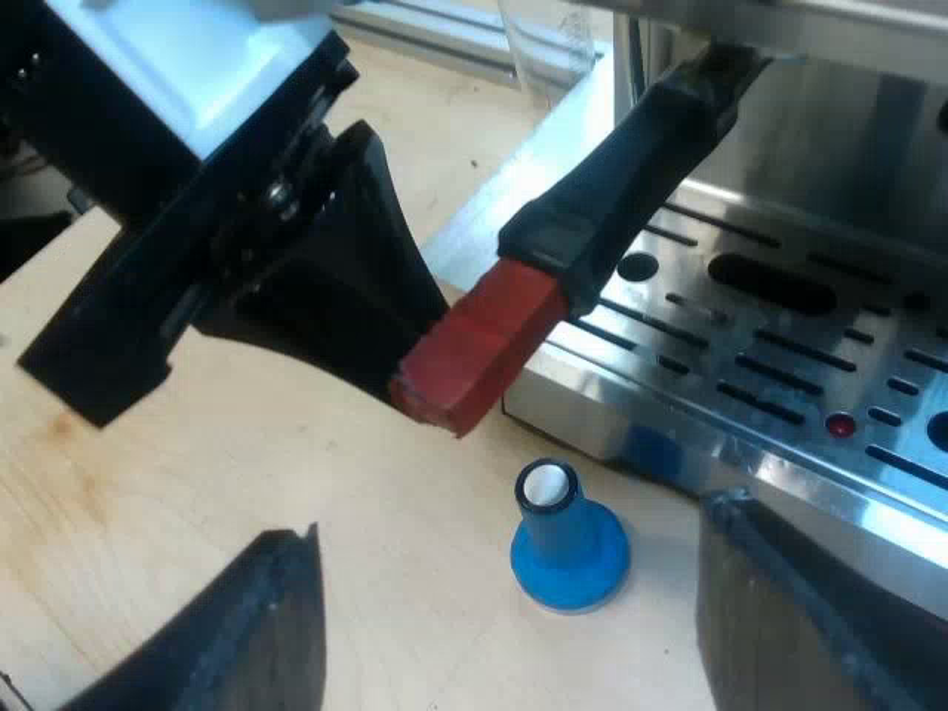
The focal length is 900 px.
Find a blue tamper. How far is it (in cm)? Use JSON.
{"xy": [568, 541], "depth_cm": 35.4}
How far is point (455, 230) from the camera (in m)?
0.463
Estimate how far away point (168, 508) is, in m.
0.462
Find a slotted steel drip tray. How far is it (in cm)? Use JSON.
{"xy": [770, 326], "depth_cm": 37.8}
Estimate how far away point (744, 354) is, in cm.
37.3
